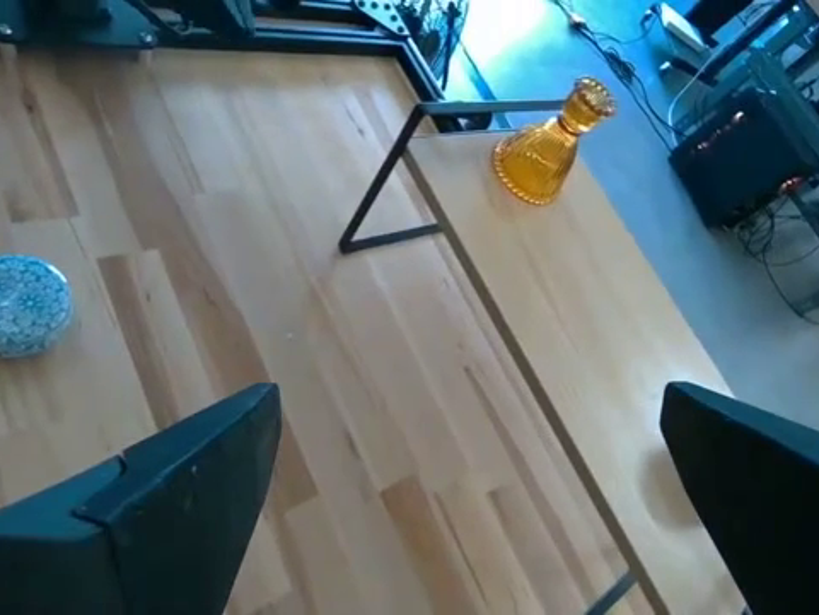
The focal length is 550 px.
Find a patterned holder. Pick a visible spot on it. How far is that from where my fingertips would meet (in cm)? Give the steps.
Where the fingertips would meet: pixel (484, 404), depth: about 10.9 cm
Patterned holder: pixel (12, 310), depth: about 33.5 cm
Forward = object depth - fingertip depth = 33.5 - 10.9 = 22.6 cm
Right of the fingertips: about -26.7 cm
Down from the fingertips: about -1.9 cm
Total distance = sqrt(forward^2 + right^2 + down^2) = sqrt(22.6^2 + (-26.7)^2 + (-1.9)^2) = 35.0 cm
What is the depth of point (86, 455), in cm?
35.2
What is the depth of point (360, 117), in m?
0.627
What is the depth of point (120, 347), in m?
0.391
